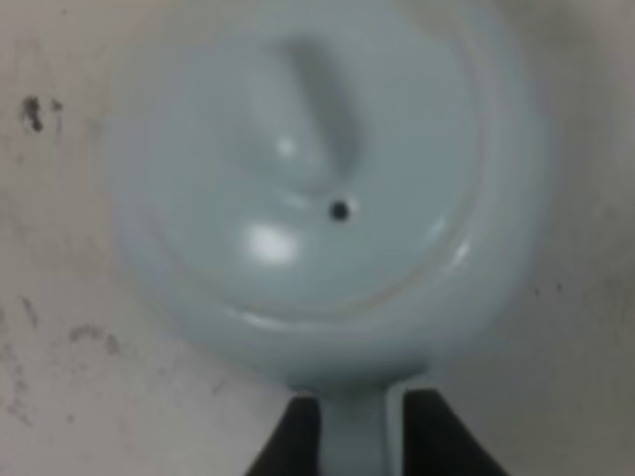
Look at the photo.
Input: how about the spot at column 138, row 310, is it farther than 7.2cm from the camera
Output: yes
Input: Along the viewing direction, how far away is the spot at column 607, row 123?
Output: ~16.1cm
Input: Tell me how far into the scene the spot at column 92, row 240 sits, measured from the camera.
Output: ~17.8cm
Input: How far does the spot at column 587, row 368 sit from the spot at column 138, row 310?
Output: ~10.7cm
